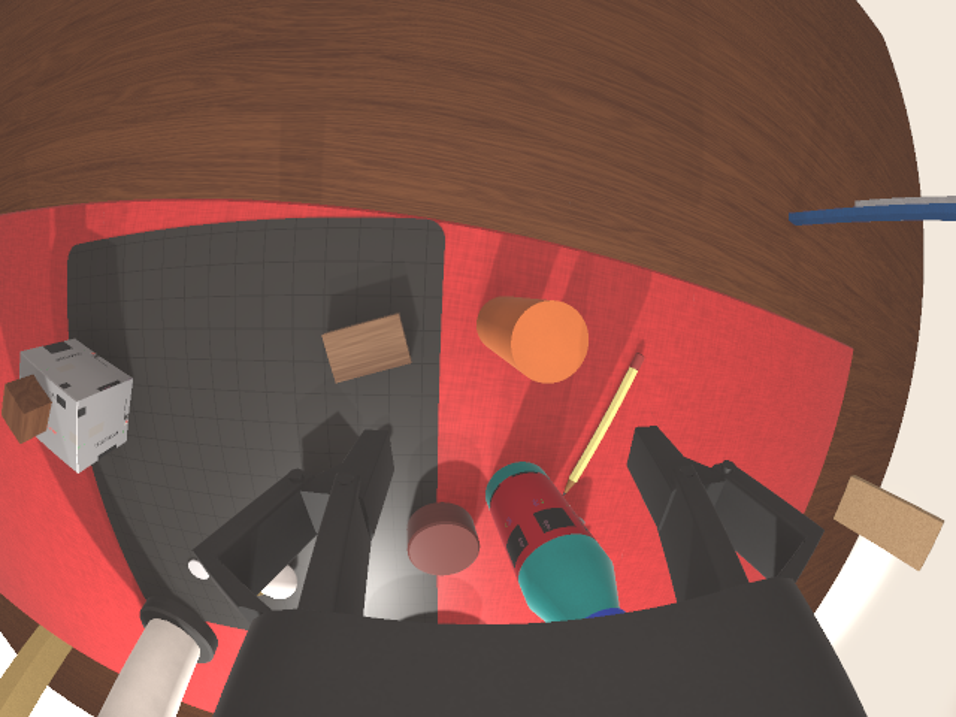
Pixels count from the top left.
Figure out whether the block @ [366, 347] lies left or right of the hand. Tell me briefly.
=> I'd say left.
Euclidean distance, fingertips → the pencil? Use meters. A rough figure will do. Tell me briefly.
=> Distance is 0.16 m.
In gripper coordinates, how is the coin offset from the fingertips? Use meters. A rough figure will do. Tell me briefly.
=> 0.25 m to the left, 0.18 m down and 0.03 m forward, relative to the hand.
Does the extended centerline of the gripper come within 0.016 m of the cylinder @ [535, 336]?
=> Nope
Which way is the cylinder @ [441, 539] from the gripper, left or right? Tell me briefly.
=> Confirmed: left.
Where is the bottle left-right relative to the gripper fingers, and how far? Use meters. A rough figure will do. Tell me briefly.
=> Best guess: 0.02 m to the right.
How far off is the bulb from the hand's fingertips? Use meters. A rough figure will do. Tell me briefly.
=> 0.22 m away.
How far do I need to slide sideways to line up with the box @ [79, 401]? Use meters. A rough figure will do. Tell me briefly.
=> Probably 0.25 m to the left.
